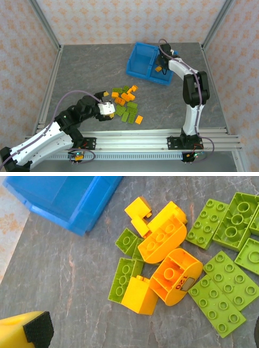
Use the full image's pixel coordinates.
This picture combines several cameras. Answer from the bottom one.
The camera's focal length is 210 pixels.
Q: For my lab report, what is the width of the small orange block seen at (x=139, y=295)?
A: 4.3 cm.
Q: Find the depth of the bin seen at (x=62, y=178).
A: 53.5 cm.
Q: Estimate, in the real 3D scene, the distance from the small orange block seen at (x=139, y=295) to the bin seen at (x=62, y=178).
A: 41.3 cm.
